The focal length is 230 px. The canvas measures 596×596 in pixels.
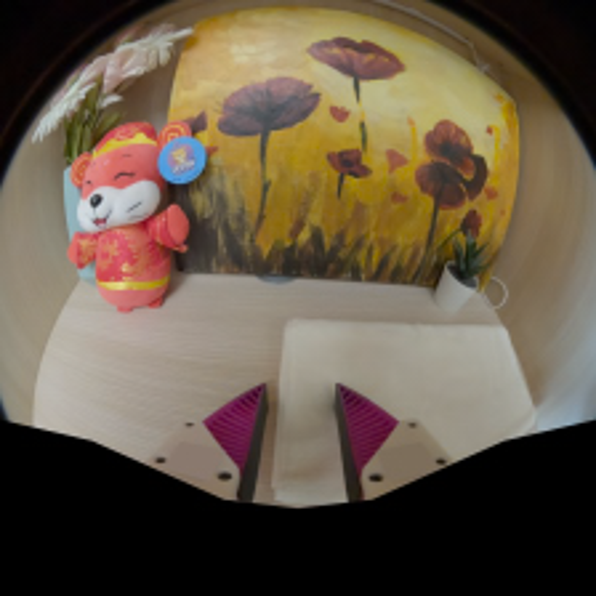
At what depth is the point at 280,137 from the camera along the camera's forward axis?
0.636 ft

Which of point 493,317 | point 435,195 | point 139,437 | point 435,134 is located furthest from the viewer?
point 493,317

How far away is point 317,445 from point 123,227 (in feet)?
0.88

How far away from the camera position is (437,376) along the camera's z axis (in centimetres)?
20.0

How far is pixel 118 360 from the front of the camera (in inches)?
7.49

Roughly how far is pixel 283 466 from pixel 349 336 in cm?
14.8

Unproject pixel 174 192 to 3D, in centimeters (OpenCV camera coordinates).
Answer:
(-14.2, -11.9, 21.9)

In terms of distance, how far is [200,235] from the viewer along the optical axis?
0.827 ft

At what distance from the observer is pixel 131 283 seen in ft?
0.66

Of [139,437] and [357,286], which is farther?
[357,286]

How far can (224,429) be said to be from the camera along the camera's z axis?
0.10 m

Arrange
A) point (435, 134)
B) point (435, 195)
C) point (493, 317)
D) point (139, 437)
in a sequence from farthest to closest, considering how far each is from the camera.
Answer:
point (493, 317) → point (435, 195) → point (435, 134) → point (139, 437)

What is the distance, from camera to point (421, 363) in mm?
213

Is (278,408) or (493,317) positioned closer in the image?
(278,408)

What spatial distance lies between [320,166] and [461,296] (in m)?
0.24

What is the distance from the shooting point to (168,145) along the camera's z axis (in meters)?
0.16

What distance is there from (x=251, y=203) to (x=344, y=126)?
0.13 meters

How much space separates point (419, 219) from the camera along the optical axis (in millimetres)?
246

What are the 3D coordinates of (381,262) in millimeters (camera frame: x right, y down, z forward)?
(106, -45, 281)

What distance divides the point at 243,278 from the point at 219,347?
0.10 metres

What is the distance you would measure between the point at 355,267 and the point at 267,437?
0.22 meters

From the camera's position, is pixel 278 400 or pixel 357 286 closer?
pixel 278 400

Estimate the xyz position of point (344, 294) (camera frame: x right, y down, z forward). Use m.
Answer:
(0.057, -0.004, 0.287)
